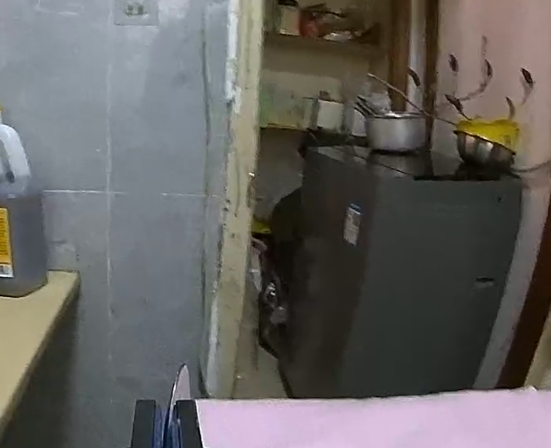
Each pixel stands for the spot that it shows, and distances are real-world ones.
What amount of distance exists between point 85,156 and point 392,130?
1.02 m

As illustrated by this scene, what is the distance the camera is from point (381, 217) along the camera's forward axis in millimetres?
1106

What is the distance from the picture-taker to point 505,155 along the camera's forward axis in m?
1.25

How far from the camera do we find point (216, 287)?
0.71 metres

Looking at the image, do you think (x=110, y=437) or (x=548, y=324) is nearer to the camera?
(x=110, y=437)

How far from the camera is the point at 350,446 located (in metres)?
0.36

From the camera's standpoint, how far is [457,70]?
160.9 centimetres

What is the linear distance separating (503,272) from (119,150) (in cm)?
109.9

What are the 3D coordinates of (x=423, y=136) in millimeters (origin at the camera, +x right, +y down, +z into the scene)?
(464, -275, 1433)

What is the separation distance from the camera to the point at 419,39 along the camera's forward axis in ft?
6.00

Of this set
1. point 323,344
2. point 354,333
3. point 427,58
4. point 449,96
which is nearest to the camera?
point 354,333

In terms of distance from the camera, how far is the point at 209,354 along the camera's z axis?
734mm

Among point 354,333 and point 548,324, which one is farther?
point 354,333

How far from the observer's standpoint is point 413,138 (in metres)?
1.41

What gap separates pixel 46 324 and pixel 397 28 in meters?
1.82

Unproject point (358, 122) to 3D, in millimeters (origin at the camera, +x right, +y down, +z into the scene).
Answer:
(291, -347, 1611)

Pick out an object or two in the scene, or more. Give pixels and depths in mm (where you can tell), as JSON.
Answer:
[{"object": "metal spoon", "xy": [180, 381]}, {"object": "grey fridge", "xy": [405, 277], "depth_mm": 1163}]

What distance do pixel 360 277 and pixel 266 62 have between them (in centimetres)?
114.0
